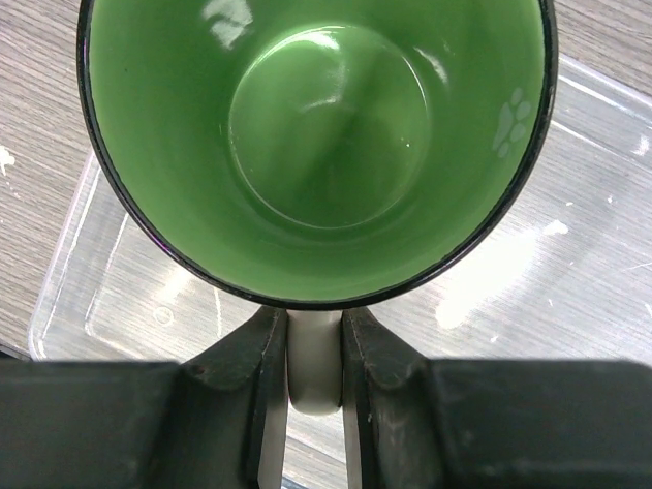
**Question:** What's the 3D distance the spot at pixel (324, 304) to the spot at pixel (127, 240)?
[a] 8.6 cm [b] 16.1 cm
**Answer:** [b]

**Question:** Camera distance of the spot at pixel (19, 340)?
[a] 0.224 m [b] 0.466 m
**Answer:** [a]

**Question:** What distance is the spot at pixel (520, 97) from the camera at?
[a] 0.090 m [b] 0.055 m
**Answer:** [a]

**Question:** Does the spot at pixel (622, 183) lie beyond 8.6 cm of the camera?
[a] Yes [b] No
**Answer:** [a]

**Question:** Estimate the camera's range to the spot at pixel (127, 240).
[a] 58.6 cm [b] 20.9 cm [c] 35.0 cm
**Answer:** [b]

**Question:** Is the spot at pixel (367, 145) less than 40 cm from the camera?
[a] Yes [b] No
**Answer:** [a]

